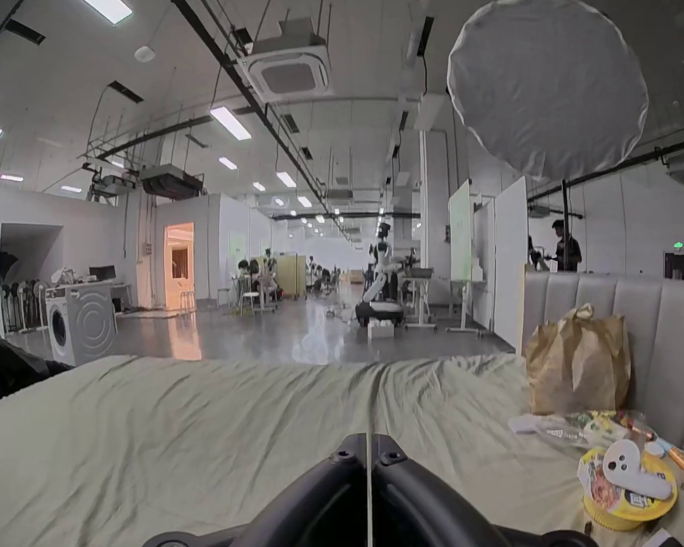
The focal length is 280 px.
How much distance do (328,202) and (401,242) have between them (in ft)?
7.623

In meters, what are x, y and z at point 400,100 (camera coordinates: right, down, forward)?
(1.112, -3.654, 5.216)

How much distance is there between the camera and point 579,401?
1.424 ft

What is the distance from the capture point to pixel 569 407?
449 mm

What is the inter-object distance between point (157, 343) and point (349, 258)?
4939mm

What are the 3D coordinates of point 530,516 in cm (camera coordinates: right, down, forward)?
(26.9, 34.2, 23.7)

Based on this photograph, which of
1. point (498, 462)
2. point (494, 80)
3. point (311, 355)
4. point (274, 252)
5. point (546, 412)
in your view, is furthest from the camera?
point (274, 252)

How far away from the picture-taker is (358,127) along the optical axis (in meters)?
6.520

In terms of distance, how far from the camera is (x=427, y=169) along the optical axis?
5824 millimetres

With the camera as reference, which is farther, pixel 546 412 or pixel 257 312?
pixel 257 312

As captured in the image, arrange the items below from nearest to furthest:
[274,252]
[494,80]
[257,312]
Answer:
1. [494,80]
2. [257,312]
3. [274,252]

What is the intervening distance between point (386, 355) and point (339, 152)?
20.376ft

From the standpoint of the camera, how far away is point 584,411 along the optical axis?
1.364 ft

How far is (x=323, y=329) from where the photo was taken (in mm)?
4134

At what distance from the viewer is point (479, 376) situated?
2.646ft

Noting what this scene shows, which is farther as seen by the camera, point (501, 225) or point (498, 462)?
point (501, 225)

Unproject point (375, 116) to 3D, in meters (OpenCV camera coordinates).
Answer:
(0.707, -3.760, 6.149)

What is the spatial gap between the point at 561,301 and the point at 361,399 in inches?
28.27

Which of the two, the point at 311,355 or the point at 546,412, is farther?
the point at 311,355

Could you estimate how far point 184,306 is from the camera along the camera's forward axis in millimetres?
6480

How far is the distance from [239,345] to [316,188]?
5.492 metres

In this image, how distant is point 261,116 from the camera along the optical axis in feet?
14.707

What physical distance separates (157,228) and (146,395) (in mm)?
7673
